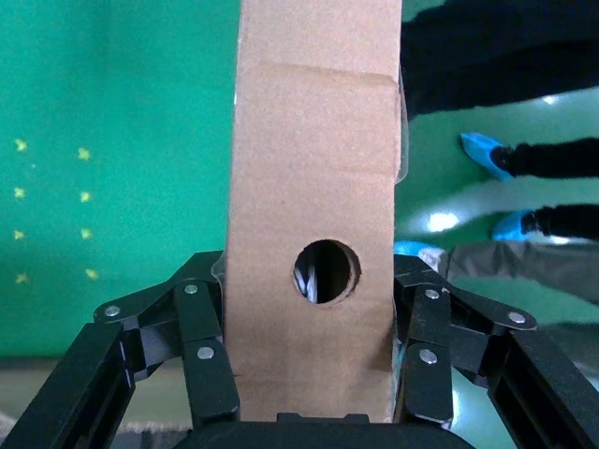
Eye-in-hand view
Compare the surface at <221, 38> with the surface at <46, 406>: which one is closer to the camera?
the surface at <46, 406>
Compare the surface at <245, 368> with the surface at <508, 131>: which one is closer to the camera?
the surface at <245, 368>
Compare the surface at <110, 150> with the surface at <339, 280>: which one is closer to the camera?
the surface at <339, 280>
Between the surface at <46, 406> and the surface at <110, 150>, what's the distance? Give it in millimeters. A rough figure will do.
501 millimetres
